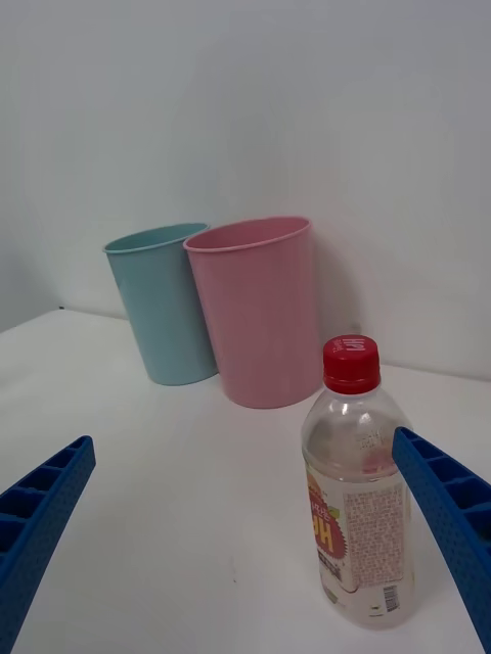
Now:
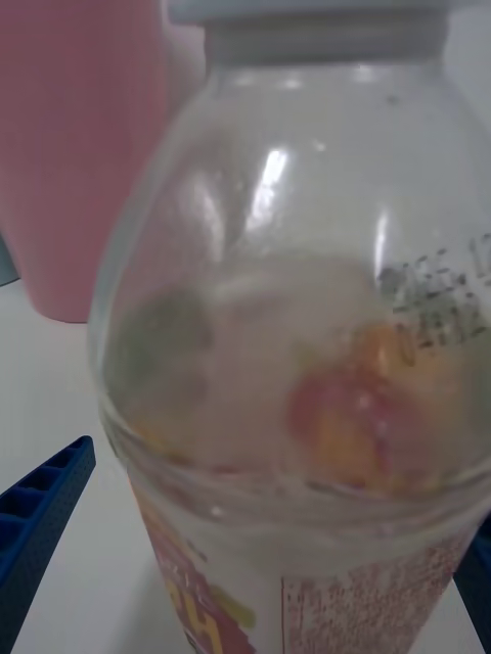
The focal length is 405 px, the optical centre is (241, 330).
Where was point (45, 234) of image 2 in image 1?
[243, 358]
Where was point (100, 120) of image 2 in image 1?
[279, 302]
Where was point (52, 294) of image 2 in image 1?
[241, 390]
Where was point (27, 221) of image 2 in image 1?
[234, 351]
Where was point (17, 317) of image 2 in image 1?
[218, 401]
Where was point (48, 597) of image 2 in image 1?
[252, 548]
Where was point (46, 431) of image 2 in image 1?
[243, 471]
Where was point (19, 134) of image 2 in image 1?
[238, 311]
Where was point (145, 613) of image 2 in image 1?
[298, 562]
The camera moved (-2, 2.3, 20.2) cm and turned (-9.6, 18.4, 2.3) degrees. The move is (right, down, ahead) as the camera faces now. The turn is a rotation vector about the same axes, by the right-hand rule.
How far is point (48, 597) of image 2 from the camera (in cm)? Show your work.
In image 1: (252, 548)
Lens distortion: too large to triangulate
Estimated depth ≈ 16.4 cm
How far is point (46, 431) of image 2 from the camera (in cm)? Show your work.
In image 1: (243, 471)
Lens distortion: small
Without the rotation = (243, 471) rotated by (9.6, -18.4, -2.3) degrees = (116, 405)
Shift in x = 116 - 46 = 70 px
Pixels from centre = 116 - 241 = -125 px
Depth = (focal length * move right - pixels from centre * move ahead) / shift = (405 * (-2) - (-125) * 20.2) / 70 = (-810 - (-2525)) / 70 = 1715 / 70 = 24.5 cm
